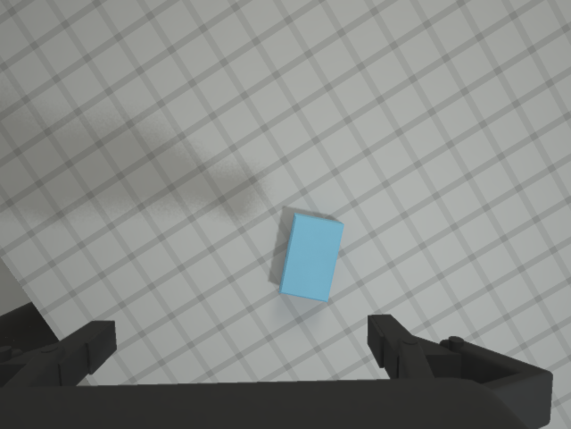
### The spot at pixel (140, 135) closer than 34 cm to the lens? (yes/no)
yes

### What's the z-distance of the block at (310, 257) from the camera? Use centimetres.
25.3

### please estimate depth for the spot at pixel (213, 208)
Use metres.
0.269

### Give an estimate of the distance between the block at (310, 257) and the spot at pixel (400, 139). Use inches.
4.5

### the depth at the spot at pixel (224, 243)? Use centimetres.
27.2

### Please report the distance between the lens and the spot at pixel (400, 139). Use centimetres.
26.3

